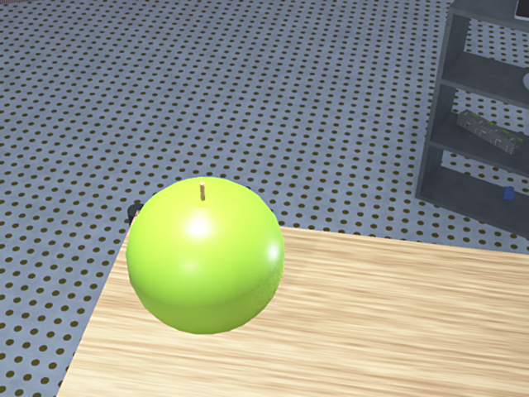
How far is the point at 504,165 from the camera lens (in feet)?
7.332

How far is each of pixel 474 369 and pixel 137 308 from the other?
0.178 m

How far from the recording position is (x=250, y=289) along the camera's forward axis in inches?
14.25

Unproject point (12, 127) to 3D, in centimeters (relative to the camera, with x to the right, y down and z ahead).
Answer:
(-90.9, -25.5, 276.0)

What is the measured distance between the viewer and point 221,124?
2787mm

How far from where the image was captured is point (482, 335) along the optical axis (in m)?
0.401

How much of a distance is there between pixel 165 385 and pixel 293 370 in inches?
2.51

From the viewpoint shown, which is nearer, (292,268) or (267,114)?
(292,268)

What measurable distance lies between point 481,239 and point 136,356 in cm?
208.0

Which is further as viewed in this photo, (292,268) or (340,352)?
(292,268)

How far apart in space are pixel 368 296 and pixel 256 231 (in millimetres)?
91

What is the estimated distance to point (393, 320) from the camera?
0.408 m

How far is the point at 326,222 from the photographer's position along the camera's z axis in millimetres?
2390

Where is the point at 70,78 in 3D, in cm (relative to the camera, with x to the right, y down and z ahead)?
(-76.5, -47.1, 301.5)

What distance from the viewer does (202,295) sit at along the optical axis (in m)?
0.355

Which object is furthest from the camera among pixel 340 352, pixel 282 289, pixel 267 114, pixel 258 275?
pixel 267 114

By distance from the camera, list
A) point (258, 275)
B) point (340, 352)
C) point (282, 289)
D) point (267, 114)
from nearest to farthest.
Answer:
1. point (258, 275)
2. point (340, 352)
3. point (282, 289)
4. point (267, 114)

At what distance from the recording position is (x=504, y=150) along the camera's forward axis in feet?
7.505

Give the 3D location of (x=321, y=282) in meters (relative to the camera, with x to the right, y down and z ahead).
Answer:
(0.032, 0.047, 0.429)

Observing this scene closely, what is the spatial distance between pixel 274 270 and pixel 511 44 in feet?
10.323

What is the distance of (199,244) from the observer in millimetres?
353

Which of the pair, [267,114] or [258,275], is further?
[267,114]

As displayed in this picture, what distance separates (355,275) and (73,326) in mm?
1752
